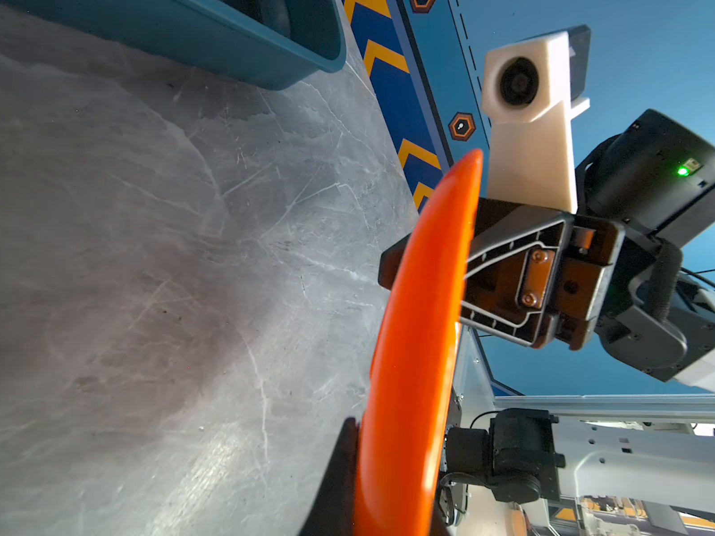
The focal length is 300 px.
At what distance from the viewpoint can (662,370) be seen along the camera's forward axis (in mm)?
206

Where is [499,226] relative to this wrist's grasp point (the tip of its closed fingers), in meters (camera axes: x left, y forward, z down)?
(-0.062, 0.041, -0.068)

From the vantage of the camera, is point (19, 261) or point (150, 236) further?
point (150, 236)

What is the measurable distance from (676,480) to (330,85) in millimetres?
535

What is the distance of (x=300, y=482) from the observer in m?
0.227

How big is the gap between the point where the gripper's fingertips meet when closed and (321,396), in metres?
0.178

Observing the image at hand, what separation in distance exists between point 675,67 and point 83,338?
679 millimetres

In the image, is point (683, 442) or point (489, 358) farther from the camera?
point (489, 358)

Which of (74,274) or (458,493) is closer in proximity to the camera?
(74,274)

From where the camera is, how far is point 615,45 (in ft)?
1.319

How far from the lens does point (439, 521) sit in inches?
2.55

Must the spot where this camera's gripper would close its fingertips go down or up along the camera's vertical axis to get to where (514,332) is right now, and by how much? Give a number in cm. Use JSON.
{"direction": "up", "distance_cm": 1.9}

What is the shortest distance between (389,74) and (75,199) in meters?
0.516

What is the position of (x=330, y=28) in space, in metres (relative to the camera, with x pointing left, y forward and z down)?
(0.023, 0.261, -0.196)

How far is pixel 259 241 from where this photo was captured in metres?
0.238

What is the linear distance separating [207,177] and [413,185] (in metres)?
0.453

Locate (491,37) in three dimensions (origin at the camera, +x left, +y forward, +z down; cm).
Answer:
(-21.0, 45.2, -33.7)

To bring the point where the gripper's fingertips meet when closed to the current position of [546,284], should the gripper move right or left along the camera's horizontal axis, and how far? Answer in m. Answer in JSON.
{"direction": "right", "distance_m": 0.088}

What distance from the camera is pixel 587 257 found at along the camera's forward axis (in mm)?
145

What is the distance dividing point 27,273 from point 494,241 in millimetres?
199

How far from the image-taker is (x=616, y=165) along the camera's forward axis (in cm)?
17.9

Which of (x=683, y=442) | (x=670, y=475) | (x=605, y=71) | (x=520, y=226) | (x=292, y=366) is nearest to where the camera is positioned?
(x=520, y=226)

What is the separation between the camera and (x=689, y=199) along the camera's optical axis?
0.165 metres

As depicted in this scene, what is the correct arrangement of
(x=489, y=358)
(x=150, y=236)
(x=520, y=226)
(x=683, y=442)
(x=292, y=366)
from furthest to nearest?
(x=489, y=358) → (x=683, y=442) → (x=292, y=366) → (x=150, y=236) → (x=520, y=226)

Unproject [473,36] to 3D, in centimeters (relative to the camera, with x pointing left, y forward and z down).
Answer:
(-18.4, 46.1, -34.3)

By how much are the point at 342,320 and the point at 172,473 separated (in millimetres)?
170

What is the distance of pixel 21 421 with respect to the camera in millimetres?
126
